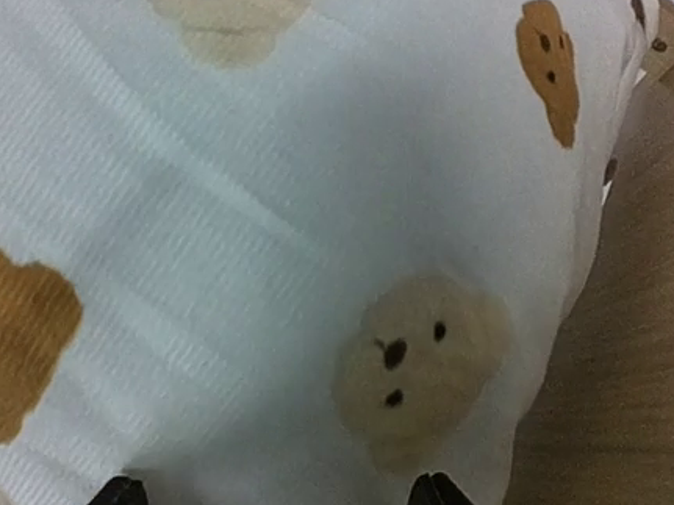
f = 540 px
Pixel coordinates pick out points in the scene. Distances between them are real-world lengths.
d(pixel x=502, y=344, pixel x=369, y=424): 3.6 cm
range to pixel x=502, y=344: 11.9 cm
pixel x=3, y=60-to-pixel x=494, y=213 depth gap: 3.4 cm
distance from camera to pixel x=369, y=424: 10.8 cm
